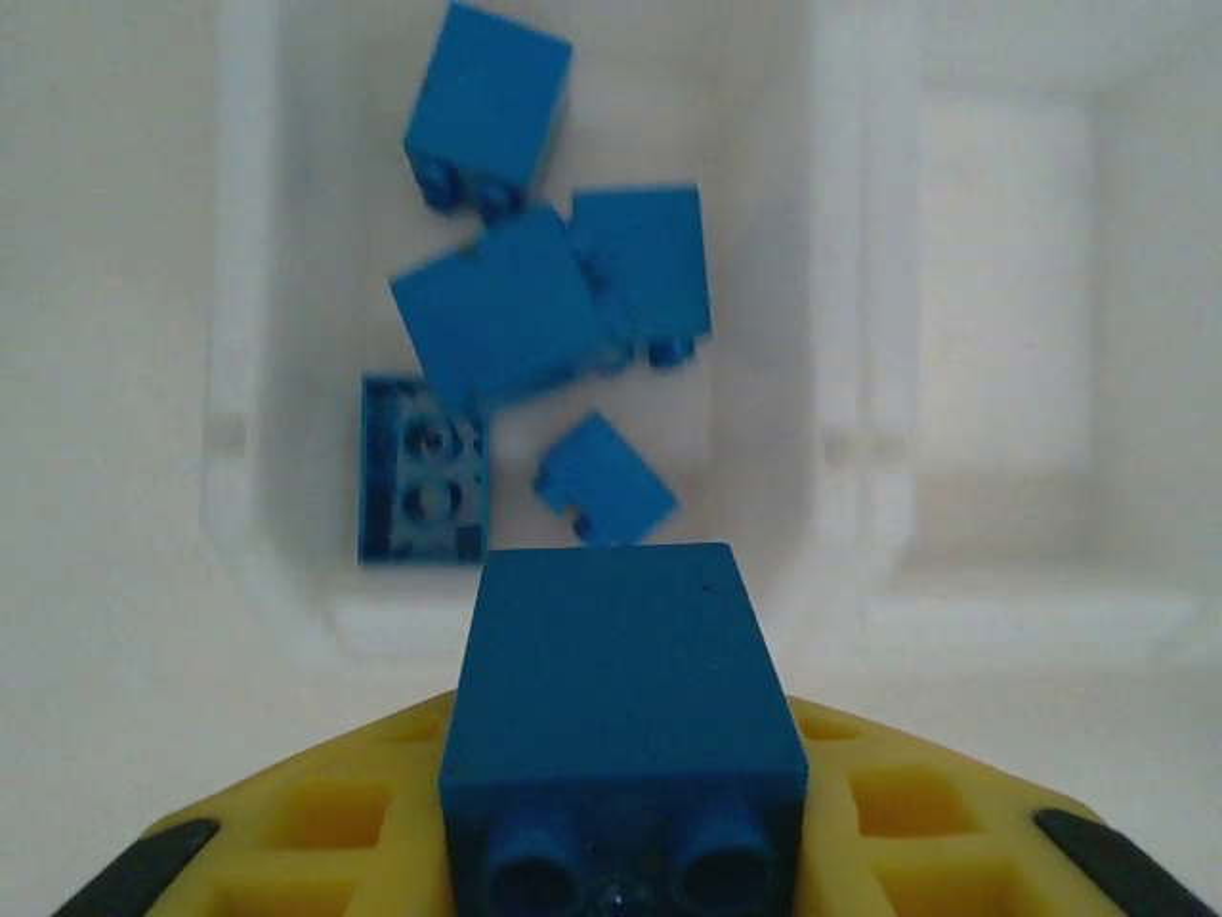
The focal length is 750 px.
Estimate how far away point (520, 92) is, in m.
0.180
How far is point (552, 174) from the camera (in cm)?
21.1
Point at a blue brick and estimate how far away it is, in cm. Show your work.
Pixel: (625, 759)
Edge pixels: (449, 730), (795, 730)
Size in the image = 795 - 449 = 346 px
Physical size ≈ 3.1 cm
Depth = focal length × physical size / size in the image = 750 × 3.1 / 346 = 6.7 cm
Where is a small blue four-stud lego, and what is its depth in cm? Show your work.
Pixel: (426, 469)
Edge pixels: (361, 469), (489, 469)
Size in the image = 489 - 361 = 128 px
Physical size ≈ 3.1 cm
Depth = focal length × physical size / size in the image = 750 × 3.1 / 128 = 18.2 cm
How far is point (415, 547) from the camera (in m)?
0.187
